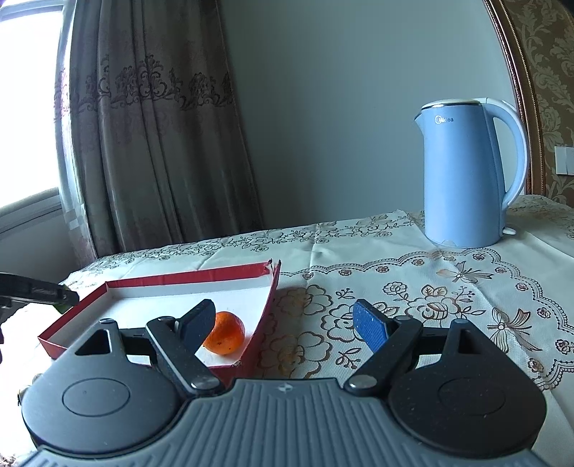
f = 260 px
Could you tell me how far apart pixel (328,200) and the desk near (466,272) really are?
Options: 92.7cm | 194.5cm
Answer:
92.7cm
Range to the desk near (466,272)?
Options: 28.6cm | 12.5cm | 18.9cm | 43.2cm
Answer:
28.6cm
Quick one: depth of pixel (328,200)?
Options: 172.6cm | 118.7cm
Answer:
118.7cm
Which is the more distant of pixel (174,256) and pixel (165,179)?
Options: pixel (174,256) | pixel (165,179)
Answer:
pixel (165,179)
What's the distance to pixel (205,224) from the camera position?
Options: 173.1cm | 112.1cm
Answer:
112.1cm
